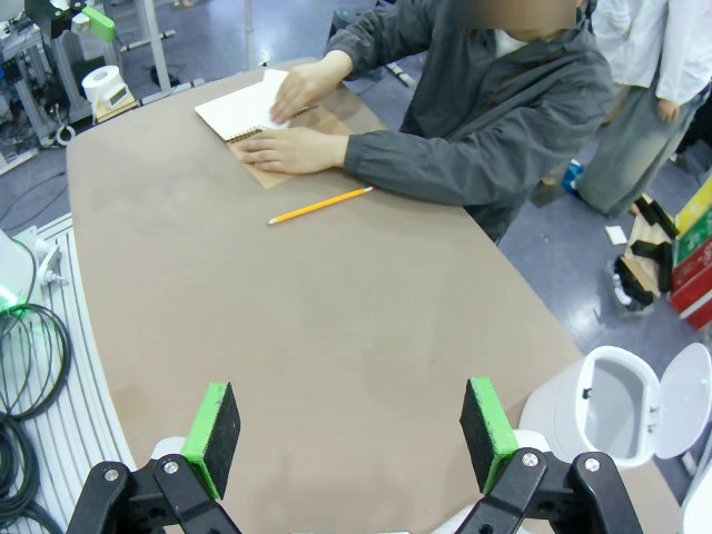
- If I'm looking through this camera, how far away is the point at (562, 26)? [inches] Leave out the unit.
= 19.5
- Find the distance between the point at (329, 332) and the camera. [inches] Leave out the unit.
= 20.2
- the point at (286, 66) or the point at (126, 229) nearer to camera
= point at (126, 229)
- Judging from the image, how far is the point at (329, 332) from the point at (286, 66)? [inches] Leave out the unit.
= 25.7
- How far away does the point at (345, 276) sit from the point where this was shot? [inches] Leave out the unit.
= 22.0
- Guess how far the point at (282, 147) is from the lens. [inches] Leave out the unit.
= 24.4
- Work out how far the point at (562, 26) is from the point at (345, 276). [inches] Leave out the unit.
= 21.0
